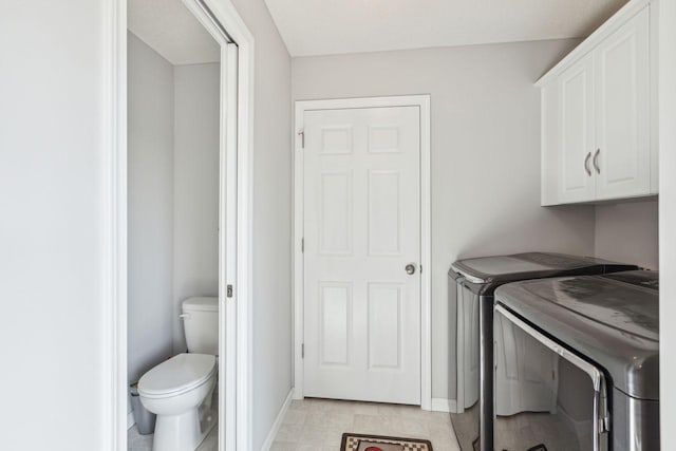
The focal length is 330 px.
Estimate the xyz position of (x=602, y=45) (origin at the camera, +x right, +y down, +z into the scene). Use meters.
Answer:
(1.34, -0.91, 1.67)

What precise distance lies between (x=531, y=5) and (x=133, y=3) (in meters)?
2.23

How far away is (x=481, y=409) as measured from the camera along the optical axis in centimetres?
152

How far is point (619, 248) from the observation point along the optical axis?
2027 mm

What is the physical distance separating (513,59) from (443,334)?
1.96 m

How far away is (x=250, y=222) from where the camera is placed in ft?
5.32

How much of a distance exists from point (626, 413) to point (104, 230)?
1181 millimetres

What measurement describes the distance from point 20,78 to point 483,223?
7.62 ft

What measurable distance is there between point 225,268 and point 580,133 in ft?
6.82

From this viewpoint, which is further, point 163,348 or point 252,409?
point 163,348

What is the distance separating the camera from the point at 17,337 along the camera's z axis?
1.85 feet

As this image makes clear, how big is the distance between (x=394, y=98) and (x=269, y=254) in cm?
139

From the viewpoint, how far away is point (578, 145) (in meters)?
1.90

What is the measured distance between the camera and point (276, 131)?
6.81 ft

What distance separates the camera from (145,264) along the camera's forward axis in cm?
216

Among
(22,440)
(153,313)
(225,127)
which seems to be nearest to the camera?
(22,440)

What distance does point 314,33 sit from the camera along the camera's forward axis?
7.04ft

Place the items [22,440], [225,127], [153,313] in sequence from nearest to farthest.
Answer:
[22,440]
[225,127]
[153,313]

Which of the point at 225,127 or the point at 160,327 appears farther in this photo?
the point at 160,327

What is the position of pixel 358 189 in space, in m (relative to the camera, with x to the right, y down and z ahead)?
(0.15, -0.26, 2.37)

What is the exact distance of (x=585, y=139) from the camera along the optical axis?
184cm

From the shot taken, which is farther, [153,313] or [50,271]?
[153,313]

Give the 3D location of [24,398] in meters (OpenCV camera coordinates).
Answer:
(-0.55, 0.30, 0.57)
